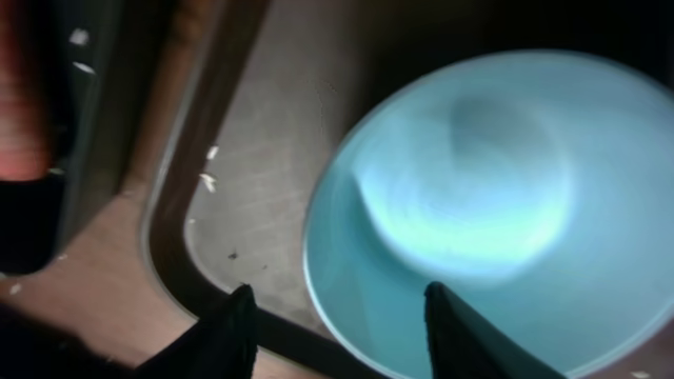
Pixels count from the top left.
In camera coordinates, the surface at (388, 319) has a depth of 142 millimeters.
In camera coordinates, the surface at (139, 198) has a depth of 165 millimeters.
The real-world distance between the surface at (248, 203) and the surface at (496, 341) is approximately 119 millimeters.
From the surface at (388, 319) to the surface at (322, 77) it is 103 millimeters.
Between the surface at (322, 77) and the surface at (496, 341), the one closer to the camera is the surface at (496, 341).
